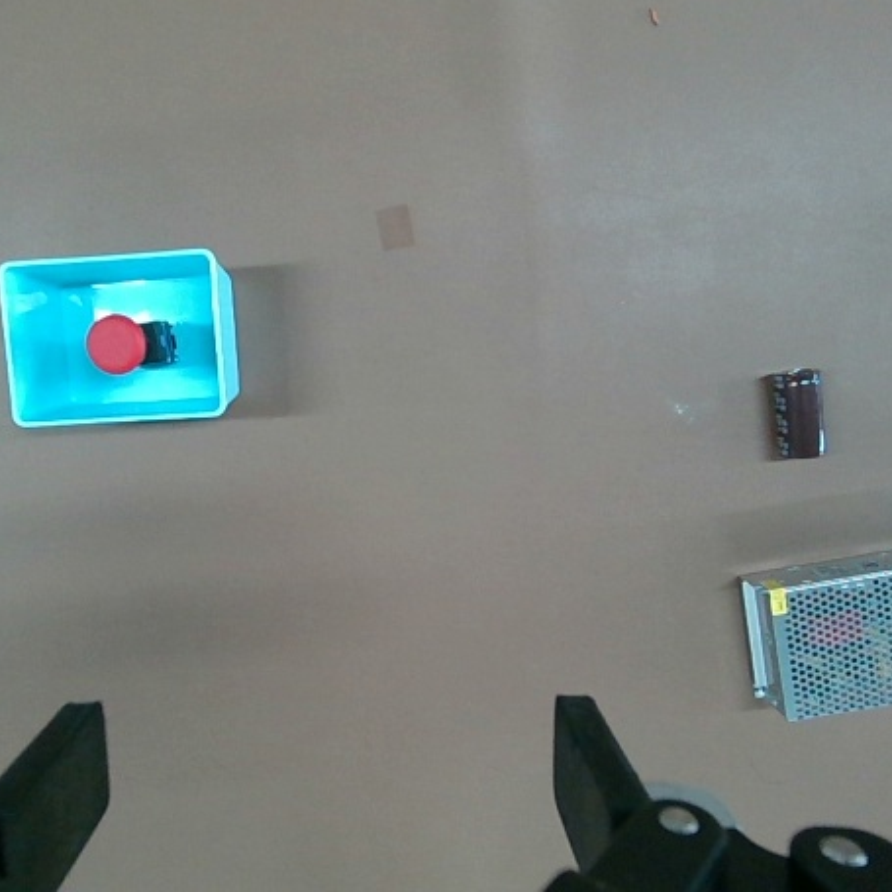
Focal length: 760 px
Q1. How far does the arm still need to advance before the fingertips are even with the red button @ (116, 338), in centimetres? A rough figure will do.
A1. About 33 centimetres

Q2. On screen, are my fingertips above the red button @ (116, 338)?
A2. No

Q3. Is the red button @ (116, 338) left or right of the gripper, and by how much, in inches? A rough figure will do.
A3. Left 6 inches

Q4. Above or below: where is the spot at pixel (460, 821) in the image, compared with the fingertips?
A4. Below

